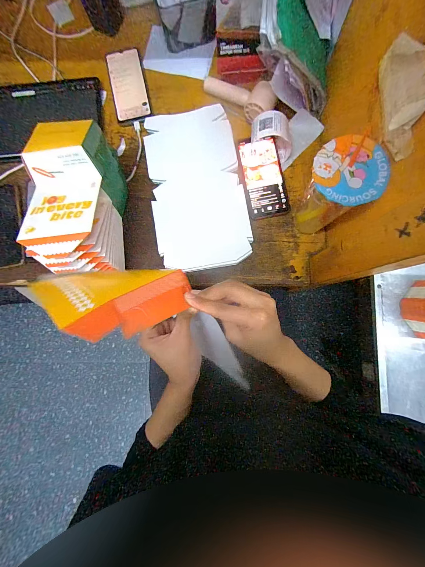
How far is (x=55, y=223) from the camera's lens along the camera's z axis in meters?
0.344

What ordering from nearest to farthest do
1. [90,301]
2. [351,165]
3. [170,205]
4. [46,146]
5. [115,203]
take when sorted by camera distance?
1. [90,301]
2. [351,165]
3. [46,146]
4. [115,203]
5. [170,205]

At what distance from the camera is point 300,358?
1.030 ft

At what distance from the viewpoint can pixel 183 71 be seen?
1.673 feet

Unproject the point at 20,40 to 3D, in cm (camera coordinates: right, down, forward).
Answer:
(-41.4, -52.4, 51.5)

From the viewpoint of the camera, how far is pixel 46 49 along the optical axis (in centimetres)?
53.3

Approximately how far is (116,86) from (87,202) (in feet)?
1.075

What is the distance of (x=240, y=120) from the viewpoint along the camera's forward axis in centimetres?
48.2

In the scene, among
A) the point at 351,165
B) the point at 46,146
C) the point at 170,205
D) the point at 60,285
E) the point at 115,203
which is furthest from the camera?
the point at 170,205

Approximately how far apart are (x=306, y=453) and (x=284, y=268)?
30.0cm

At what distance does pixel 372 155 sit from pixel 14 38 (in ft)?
2.468

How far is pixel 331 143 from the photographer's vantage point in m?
0.295

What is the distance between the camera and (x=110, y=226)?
415 mm

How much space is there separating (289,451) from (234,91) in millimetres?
650

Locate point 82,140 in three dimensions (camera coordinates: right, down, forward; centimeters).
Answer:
(-19.2, -21.2, 35.3)

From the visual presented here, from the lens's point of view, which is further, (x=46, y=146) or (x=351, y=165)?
(x=46, y=146)

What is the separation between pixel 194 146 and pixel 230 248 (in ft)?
0.741

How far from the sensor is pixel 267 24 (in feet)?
1.133

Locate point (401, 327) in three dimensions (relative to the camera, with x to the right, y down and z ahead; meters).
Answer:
(0.366, 0.085, 0.459)

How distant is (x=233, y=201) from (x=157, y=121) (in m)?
0.233

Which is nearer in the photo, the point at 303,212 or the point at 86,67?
the point at 303,212

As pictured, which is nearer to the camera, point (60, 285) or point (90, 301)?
point (90, 301)

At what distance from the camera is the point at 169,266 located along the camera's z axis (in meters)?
0.458
